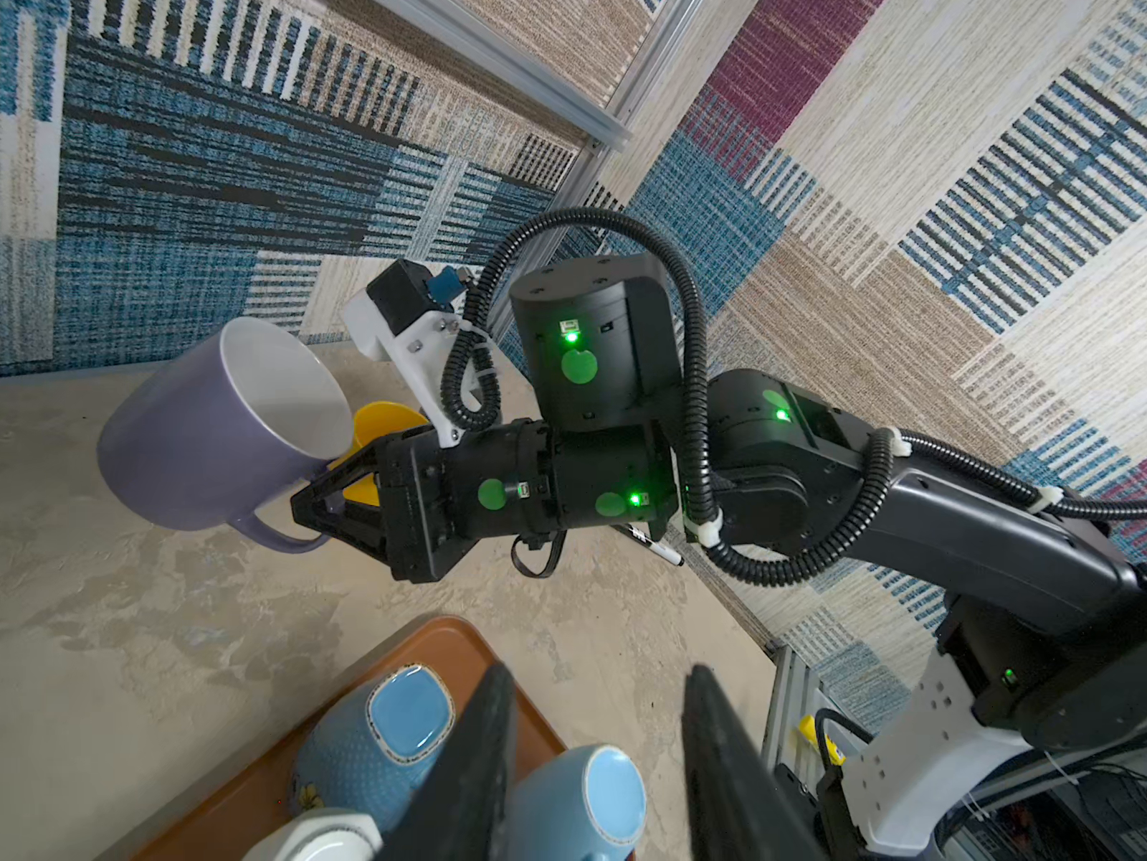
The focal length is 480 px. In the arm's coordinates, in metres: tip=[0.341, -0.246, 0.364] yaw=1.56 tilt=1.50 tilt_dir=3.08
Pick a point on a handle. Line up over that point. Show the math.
Handle: at (248, 524)
Going straight down, the gripper lands: below the image
Gap right in the image ≈ -0.116 m
Gap up in the image ≈ 0.156 m
Image right, in the arm's axes = (cos(yaw), sin(yaw)) = (cos(1.56), sin(1.56)) = (0.011, 1.000)
Image up, in the arm's axes = (-sin(yaw), cos(yaw)) = (-1.000, 0.011)
Move = gap right · image right + gap up · image up = -0.116 · (0.011, 1.000) + 0.156 · (-1.000, 0.011) = (-0.157, -0.114) m
New position = tip + move = (0.341, -0.246) + (-0.157, -0.114) = (0.184, -0.360) m
Distance to move = √((-0.157)² + (-0.114)²) = 0.194 m
Lined up to begin with (within 0.02 m)? 0.194 ≥ 0.02, so no
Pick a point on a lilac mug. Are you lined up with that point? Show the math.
Lilac mug: at (238, 420)
Going straight down, the gripper lands: below the image
Gap right in the image ≈ -0.131 m
Gap up in the image ≈ 0.145 m
Image right, in the arm's axes = (cos(yaw), sin(yaw)) = (cos(1.56), sin(1.56)) = (0.011, 1.000)
Image up, in the arm's axes = (-sin(yaw), cos(yaw)) = (-1.000, 0.011)
Move = gap right · image right + gap up · image up = -0.131 · (0.011, 1.000) + 0.145 · (-1.000, 0.011) = (-0.146, -0.129) m
New position = tip + move = (0.341, -0.246) + (-0.146, -0.129) = (0.195, -0.375) m
Distance to move = √((-0.146)² + (-0.129)²) = 0.195 m
Lined up (within 0.02 m)? 0.195 ≥ 0.02, so no
